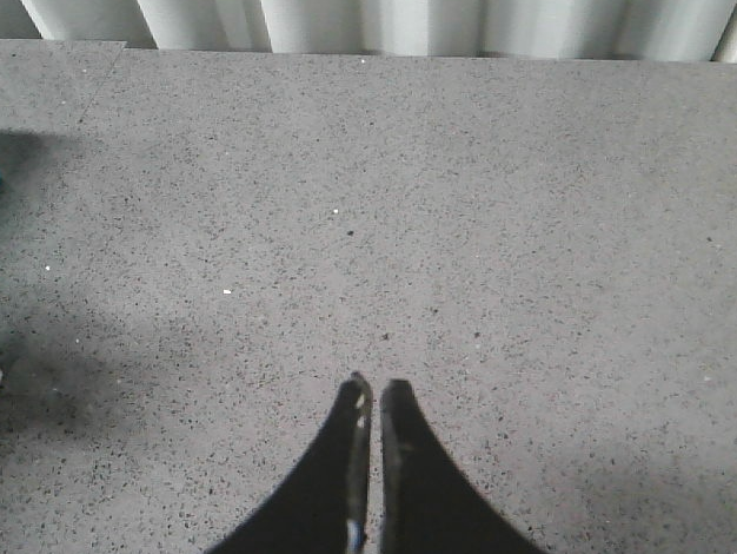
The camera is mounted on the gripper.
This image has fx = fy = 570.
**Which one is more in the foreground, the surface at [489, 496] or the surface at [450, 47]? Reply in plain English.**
From the camera's viewpoint, the closer of the surface at [489, 496] and the surface at [450, 47] is the surface at [489, 496].

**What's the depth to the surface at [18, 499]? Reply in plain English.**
Relative to the camera, the surface at [18, 499] sits at a depth of 34.6 cm.

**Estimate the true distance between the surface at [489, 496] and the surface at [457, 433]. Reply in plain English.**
distance from the surface at [489, 496] to the surface at [457, 433] is roughly 3.9 cm

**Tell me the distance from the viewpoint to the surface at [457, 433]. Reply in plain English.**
In this image, the depth of the surface at [457, 433] is roughly 34.9 cm.

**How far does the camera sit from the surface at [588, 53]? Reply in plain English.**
The distance between the lens and the surface at [588, 53] is 54.9 cm.

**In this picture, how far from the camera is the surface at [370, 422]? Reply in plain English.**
The picture puts the surface at [370, 422] at a depth of 9.4 cm.

